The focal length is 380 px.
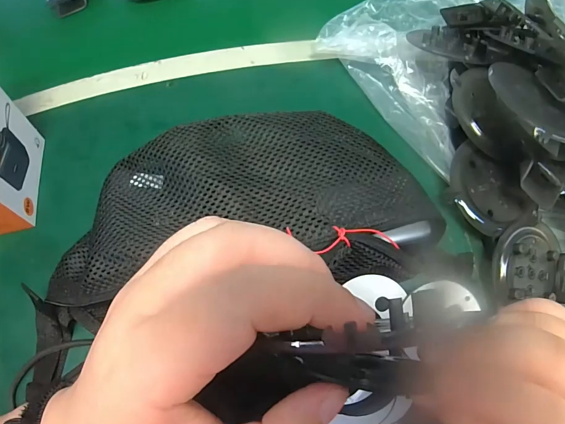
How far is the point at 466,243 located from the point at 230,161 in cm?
20.0

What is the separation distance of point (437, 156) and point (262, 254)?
260 mm

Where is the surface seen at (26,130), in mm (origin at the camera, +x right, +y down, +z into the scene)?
(-239, -79, 290)

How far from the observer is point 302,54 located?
362mm

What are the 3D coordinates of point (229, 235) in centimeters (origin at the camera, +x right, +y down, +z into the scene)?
(-1.4, 0.6, 10.3)

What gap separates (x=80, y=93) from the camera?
34.6cm

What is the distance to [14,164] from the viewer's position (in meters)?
0.266

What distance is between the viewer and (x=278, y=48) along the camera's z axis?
36.6 cm

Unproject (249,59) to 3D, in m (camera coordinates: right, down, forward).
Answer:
(-0.033, -0.154, 0.360)

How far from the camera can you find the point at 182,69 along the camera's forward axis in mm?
354

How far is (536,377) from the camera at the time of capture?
0.087 m

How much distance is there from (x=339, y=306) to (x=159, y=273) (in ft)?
0.162

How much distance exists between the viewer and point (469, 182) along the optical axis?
0.929ft

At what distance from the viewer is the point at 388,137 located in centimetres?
32.3

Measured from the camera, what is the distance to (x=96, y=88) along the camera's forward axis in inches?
13.71

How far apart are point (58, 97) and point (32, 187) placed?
0.378ft
